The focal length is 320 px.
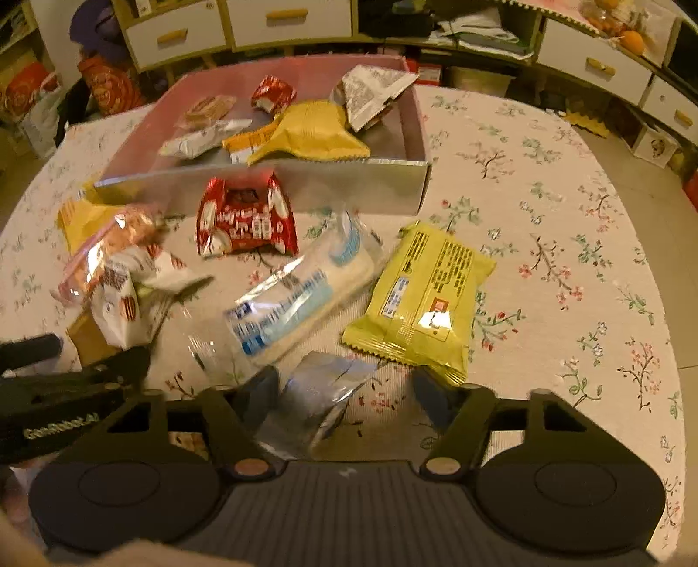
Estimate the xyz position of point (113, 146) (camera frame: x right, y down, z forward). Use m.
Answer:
(-0.305, -0.197, 0.309)

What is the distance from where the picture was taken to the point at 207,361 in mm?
173

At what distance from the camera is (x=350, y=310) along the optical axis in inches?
7.37

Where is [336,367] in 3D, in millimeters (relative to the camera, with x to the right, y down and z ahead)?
(-5, 31, 139)

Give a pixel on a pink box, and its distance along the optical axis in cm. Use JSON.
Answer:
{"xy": [349, 185], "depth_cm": 19.9}

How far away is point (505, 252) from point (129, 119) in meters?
0.50

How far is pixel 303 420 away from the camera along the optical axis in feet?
0.42

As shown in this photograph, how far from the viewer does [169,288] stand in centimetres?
17.0

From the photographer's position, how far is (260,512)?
4.4cm

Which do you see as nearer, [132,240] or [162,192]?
[132,240]

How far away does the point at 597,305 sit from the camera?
0.18 metres

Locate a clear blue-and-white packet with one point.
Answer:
(301, 300)

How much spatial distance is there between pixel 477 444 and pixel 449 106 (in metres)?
0.35

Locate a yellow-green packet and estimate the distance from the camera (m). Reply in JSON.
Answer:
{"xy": [422, 295], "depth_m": 0.163}

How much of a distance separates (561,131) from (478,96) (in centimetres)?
11.2

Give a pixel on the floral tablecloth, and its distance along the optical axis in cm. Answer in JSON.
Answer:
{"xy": [566, 240], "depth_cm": 21.1}

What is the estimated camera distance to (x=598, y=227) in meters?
0.22

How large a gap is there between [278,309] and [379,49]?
101.6 centimetres

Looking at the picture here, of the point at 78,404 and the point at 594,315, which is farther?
the point at 594,315

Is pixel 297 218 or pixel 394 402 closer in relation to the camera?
pixel 394 402

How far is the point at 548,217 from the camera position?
0.22 m
